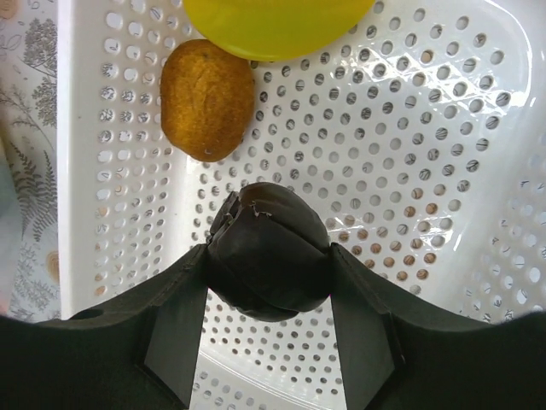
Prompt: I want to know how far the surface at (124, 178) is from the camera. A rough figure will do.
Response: I'd say 21cm.

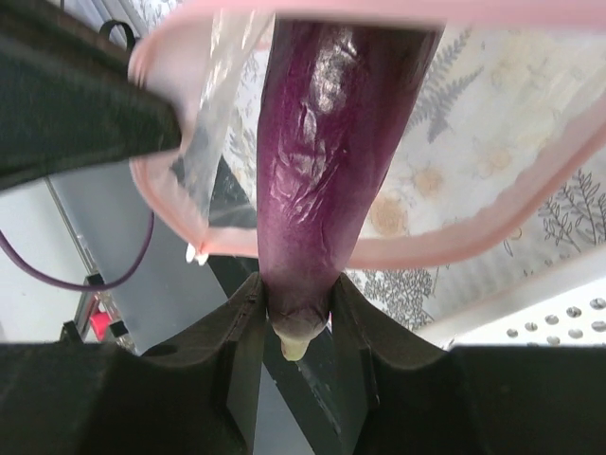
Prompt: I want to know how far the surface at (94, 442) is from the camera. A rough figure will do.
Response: I'd say 3cm.

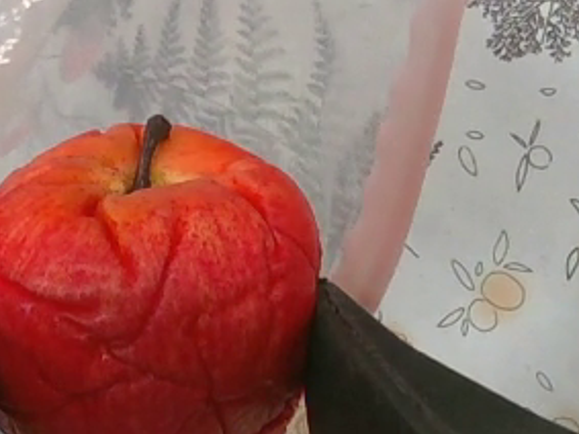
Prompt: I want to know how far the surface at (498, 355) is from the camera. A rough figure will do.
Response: I'd say 26cm.

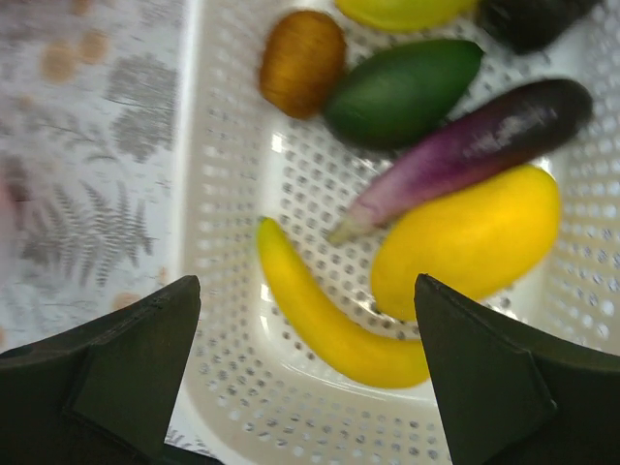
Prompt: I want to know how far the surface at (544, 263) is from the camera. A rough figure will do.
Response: I'd say 24cm.

